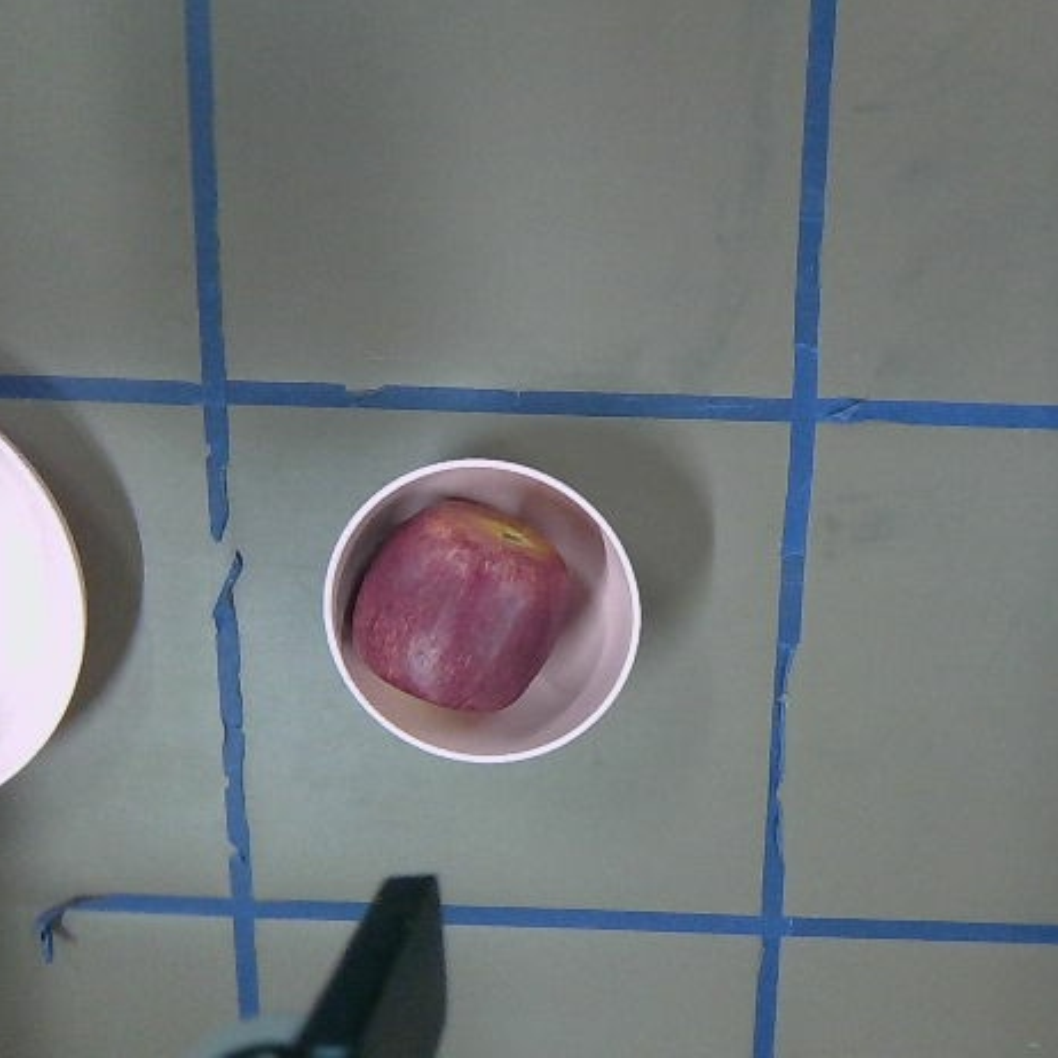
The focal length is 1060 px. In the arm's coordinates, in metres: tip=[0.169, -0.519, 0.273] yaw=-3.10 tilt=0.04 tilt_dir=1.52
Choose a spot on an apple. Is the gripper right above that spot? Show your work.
Apple: pixel (459, 612)
Where the gripper would land: (716, 547)
Error right in the picture ≈ -0.098 m
Error up in the picture ≈ -0.012 m
Picture right, in the arm's axes = (cos(yaw), sin(yaw)) = (cos(-3.10), sin(-3.10)) = (-0.999, -0.042)
Picture up, in the arm's axes = (-sin(yaw), cos(yaw)) = (0.042, -0.999)
Move = error right · picture right + error up · picture up = -0.098 · (-0.999, -0.042) + (-0.012) · (0.042, -0.999) = (0.097, 0.016) m
Target = tip + move = (0.169, -0.519) + (0.097, 0.016) = (0.266, -0.503) m
Length of the move = √(0.097² + 0.016²) = 0.098 m
Lined up (within 0.02 m)? 0.098 ≥ 0.02, so no
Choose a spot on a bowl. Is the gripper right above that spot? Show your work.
Bowl: pixel (580, 678)
Where the gripper would land: (716, 547)
Error right in the picture ≈ -0.058 m
Error up in the picture ≈ -0.051 m
Picture right, in the arm's axes = (cos(yaw), sin(yaw)) = (cos(-3.10), sin(-3.10)) = (-0.999, -0.042)
Picture up, in the arm's axes = (-sin(yaw), cos(yaw)) = (0.042, -0.999)
Move = error right · picture right + error up · picture up = -0.058 · (-0.999, -0.042) + (-0.051) · (0.042, -0.999) = (0.056, 0.053) m
Target = tip + move = (0.169, -0.519) + (0.056, 0.053) = (0.225, -0.466) m
Length of the move = √(0.056² + 0.053²) = 0.077 m
Lined up (within 0.02 m)? 0.077 ≥ 0.02, so no
